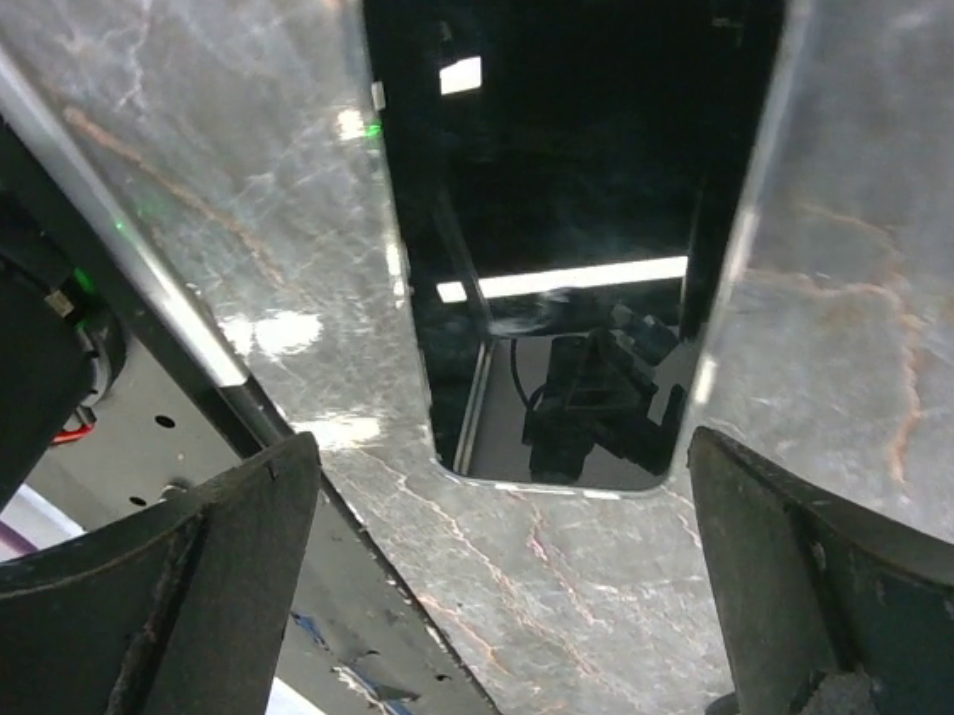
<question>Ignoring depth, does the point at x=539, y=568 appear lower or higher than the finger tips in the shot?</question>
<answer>lower</answer>
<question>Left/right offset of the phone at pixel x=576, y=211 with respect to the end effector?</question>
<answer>right 1.6 cm</answer>
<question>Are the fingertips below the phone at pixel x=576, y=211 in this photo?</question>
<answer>yes</answer>
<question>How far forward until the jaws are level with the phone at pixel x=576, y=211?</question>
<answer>roughly 3.2 cm</answer>
